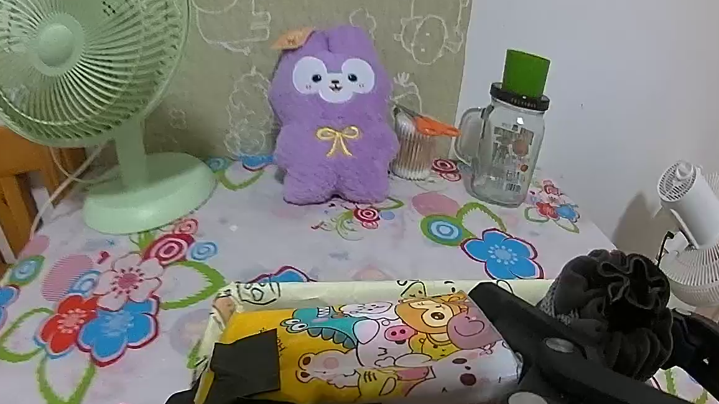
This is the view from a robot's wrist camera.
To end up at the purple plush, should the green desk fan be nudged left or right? Right
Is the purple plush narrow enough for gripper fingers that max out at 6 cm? No
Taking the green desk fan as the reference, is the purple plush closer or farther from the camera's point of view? Farther
